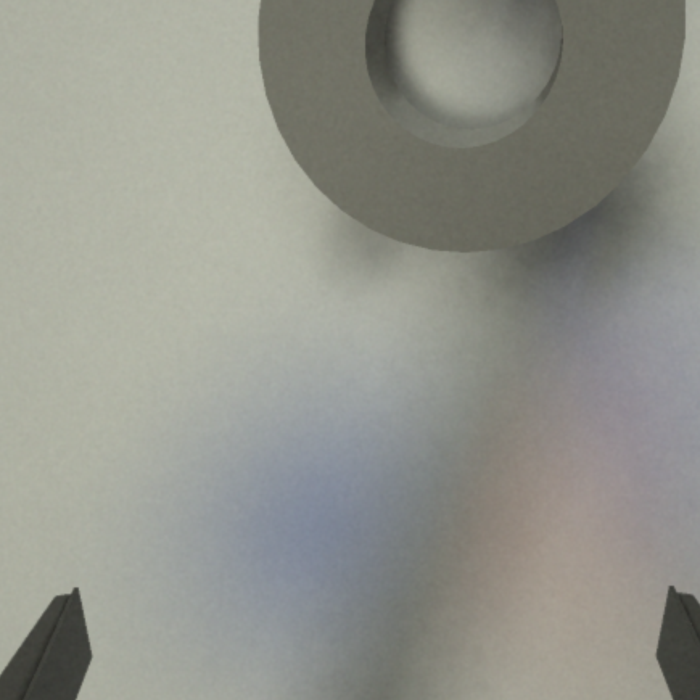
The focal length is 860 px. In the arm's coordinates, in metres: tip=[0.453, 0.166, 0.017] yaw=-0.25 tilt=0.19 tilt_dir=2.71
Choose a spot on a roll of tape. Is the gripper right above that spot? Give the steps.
Roll of tape: at (469, 168)
Going straight down, the gripper lands at: (438, 382)
Gap right in the picture ≈ 0.006 m
Gap up in the picture ≈ 0.050 m
Picture right, in the arm's axes = (cos(yaw), sin(yaw)) = (cos(-0.25), sin(-0.25)) = (0.969, -0.247)
Picture up, in the arm's axes = (-sin(yaw), cos(yaw)) = (0.247, 0.969)
Move = gap right * picture right + gap up * picture up = 0.006 * (0.969, -0.247) + 0.050 * (0.247, 0.969) = (0.018, 0.047) m
Goal = tip + move = (0.453, 0.166) + (0.018, 0.047) = (0.471, 0.213) m
Length of the move = sqrt(0.018^2 + 0.047^2) = 0.050 m
Lined up (within 0.02 m)? 0.050 >= 0.02, so no
